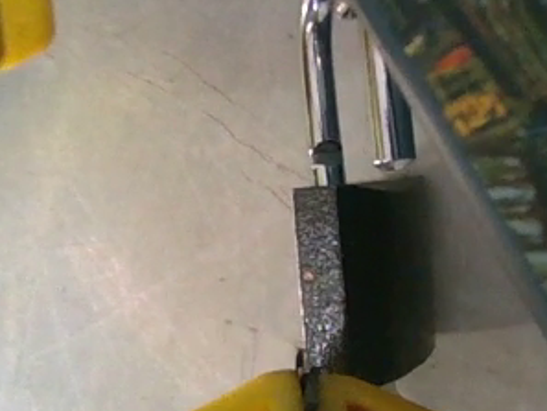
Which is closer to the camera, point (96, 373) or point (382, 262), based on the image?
point (382, 262)

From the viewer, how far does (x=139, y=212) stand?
14.5 cm

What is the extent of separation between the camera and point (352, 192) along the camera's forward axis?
10.4 centimetres

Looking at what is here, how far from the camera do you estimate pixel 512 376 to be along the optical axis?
0.393 feet

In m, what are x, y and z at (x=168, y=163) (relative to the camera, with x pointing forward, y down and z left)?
(0.141, -0.008, 0.020)

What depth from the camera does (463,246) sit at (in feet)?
0.396

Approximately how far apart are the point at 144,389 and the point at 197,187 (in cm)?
4.3

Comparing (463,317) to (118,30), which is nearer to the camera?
(463,317)

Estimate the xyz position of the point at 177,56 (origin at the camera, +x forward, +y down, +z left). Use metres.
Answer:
(0.138, -0.029, 0.018)

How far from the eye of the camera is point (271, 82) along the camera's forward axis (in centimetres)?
13.1

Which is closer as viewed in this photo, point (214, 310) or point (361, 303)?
point (361, 303)

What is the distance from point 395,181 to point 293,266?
2.5 cm

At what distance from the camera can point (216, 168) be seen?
13.7 cm

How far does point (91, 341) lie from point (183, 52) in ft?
0.204

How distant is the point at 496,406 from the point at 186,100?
0.254ft

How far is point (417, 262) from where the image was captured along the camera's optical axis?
124 mm

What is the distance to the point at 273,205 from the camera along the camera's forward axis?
134 millimetres
